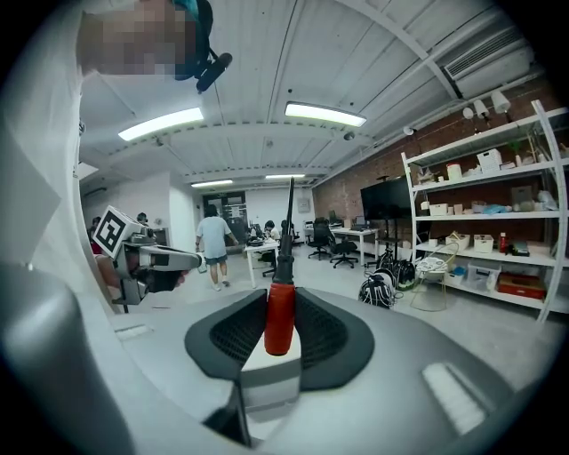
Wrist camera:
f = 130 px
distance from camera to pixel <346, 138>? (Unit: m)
About 1.965 meters from the camera.

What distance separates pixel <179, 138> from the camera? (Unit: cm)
Around 171.4 centimeters.

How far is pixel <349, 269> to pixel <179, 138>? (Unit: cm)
It comes to 405.2 centimeters.

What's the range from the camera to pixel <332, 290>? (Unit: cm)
Looks like 192.9 centimeters.

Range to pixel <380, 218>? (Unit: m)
About 2.272 meters from the camera.

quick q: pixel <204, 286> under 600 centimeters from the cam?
yes

